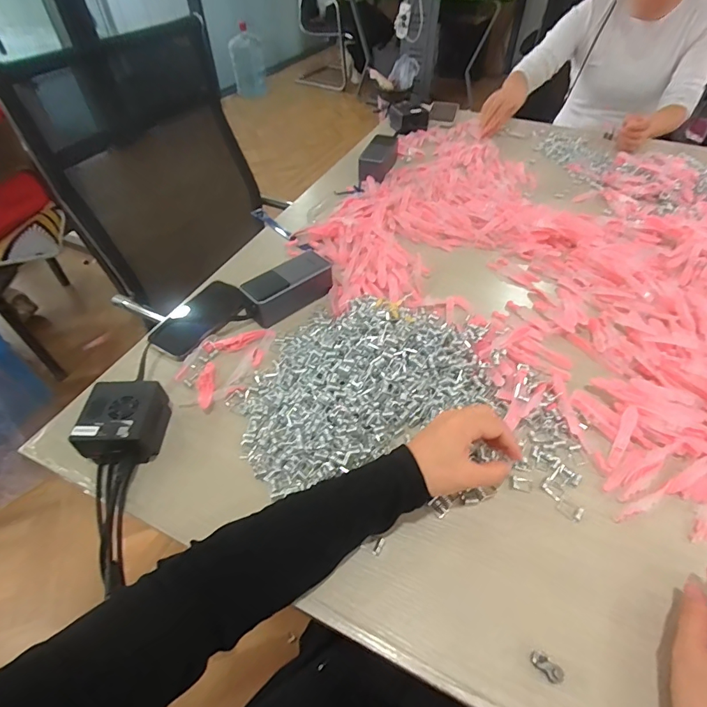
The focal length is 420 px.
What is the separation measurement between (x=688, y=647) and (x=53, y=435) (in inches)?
24.19

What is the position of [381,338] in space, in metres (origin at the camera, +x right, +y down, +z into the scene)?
(0.033, -0.018, 0.502)

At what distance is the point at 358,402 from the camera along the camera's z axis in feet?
1.550

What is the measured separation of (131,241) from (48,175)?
72.1cm

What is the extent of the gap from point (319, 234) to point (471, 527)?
49.4 centimetres

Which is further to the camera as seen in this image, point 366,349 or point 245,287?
point 245,287

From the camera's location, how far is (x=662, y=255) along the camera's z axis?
2.163 ft

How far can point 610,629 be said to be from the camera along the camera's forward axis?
0.346 meters

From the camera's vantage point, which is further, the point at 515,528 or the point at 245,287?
the point at 245,287

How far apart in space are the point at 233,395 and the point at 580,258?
0.550 m

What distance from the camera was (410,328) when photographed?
1.693 ft

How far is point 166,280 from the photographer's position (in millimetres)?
1558

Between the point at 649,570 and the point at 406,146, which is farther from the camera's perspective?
the point at 406,146

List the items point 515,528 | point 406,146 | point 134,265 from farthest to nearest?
point 134,265, point 406,146, point 515,528

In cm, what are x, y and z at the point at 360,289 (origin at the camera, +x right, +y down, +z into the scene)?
(1.0, -9.2, 59.9)

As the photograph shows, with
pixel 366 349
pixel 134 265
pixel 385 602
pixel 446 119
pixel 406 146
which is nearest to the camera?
pixel 385 602

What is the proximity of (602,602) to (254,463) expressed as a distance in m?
0.342

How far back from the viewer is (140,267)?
145.7 centimetres

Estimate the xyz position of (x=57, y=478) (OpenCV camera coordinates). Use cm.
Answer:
(-79.0, 33.3, 112.0)

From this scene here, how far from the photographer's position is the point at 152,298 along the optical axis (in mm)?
1571

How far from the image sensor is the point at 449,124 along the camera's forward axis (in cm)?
100.7

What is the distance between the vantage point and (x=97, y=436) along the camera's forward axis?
41.5cm

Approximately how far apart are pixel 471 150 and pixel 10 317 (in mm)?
1441
